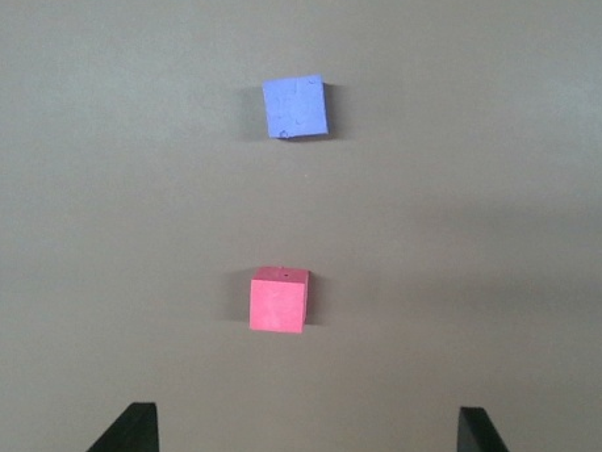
**So how far away from us is the purple-blue cube at column 293, row 100 in this picture in cm? Format: JSON**
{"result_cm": 53.0}

**how wide the purple-blue cube at column 293, row 100 is in cm? Format: JSON**
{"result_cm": 6.0}

**width of the pinkish-red cube at column 279, row 289 in cm? Format: JSON**
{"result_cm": 6.2}

